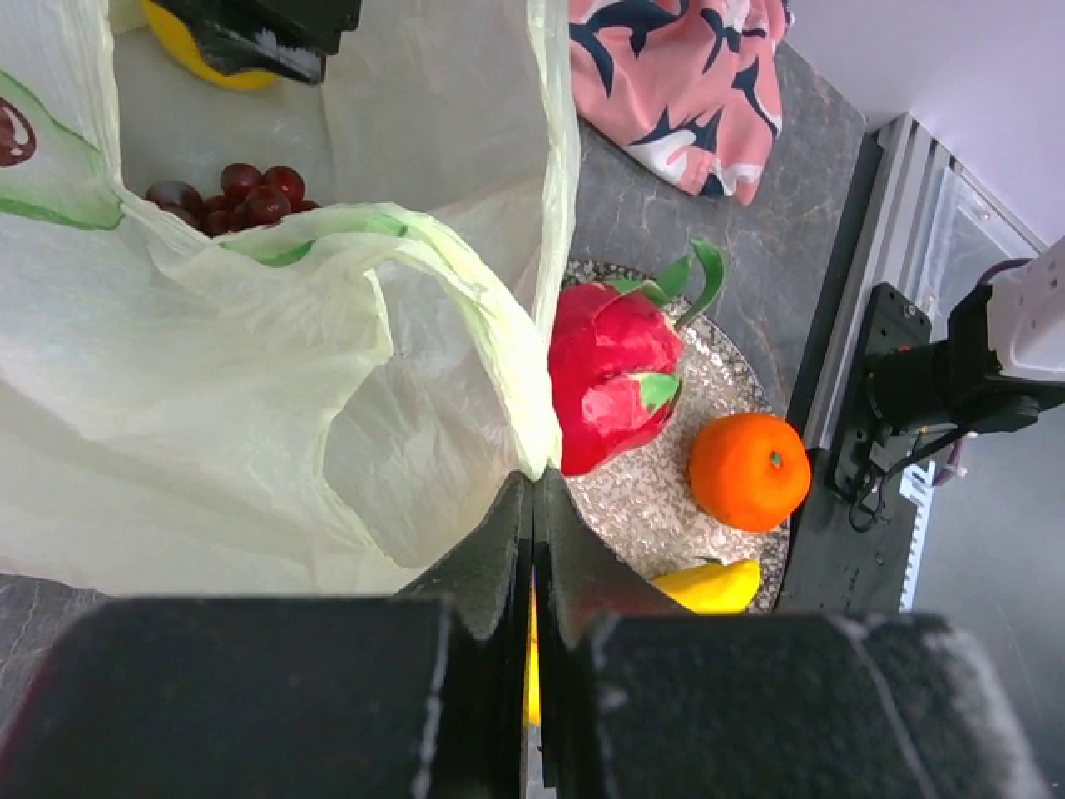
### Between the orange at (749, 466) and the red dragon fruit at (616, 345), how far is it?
132 mm

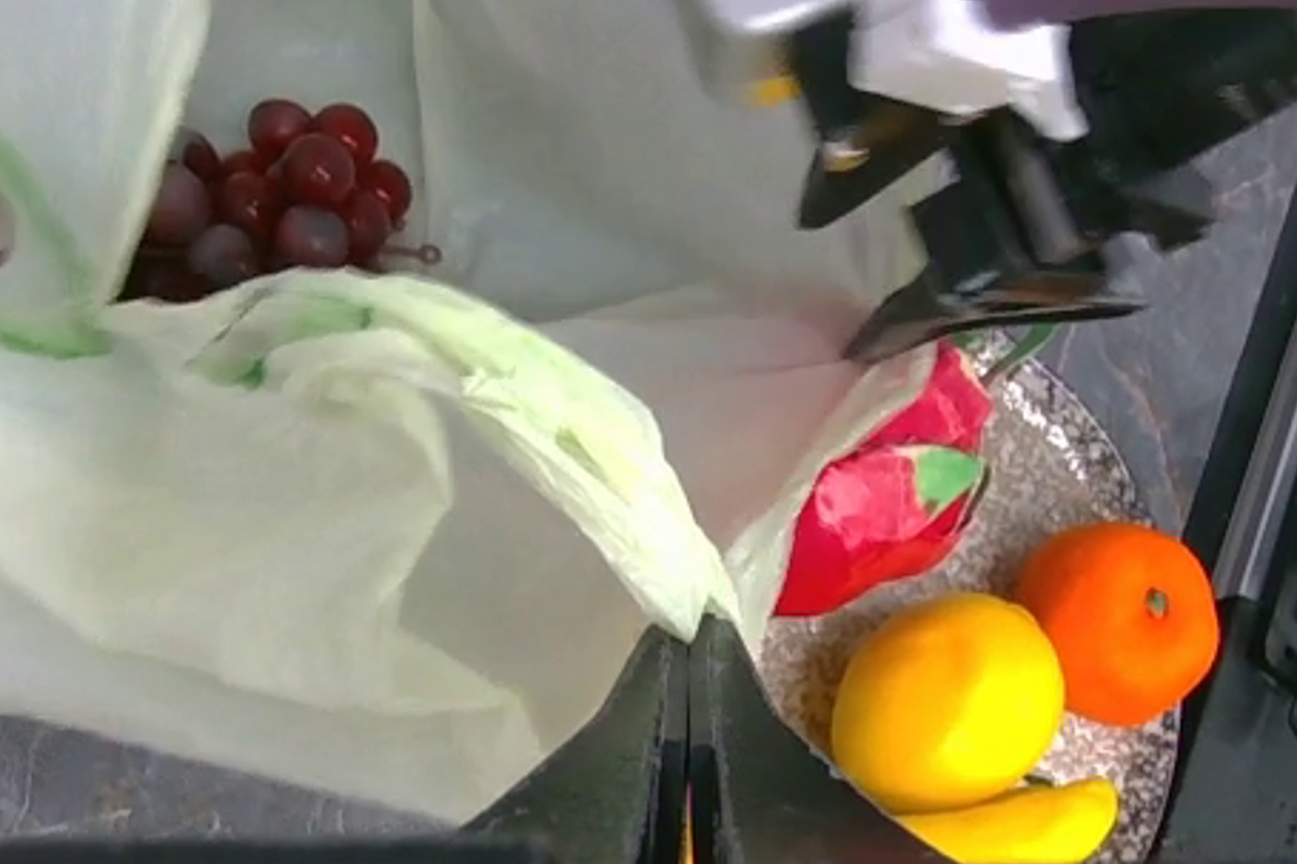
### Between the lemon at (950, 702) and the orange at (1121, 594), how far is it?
85 mm

